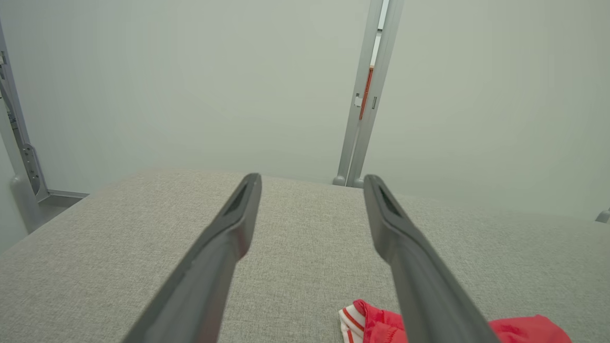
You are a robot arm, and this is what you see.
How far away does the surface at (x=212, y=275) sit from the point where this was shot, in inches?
Roughly 2.6 in from the viewpoint.

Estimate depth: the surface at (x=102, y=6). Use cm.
It's about 63.2 cm away.

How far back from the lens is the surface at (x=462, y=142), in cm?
That's 78.5 cm.

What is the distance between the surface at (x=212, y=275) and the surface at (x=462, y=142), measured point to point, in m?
The distance is about 0.888 m.

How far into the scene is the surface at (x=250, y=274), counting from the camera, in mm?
Depth: 274 mm.

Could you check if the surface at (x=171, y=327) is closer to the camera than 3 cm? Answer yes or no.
No.

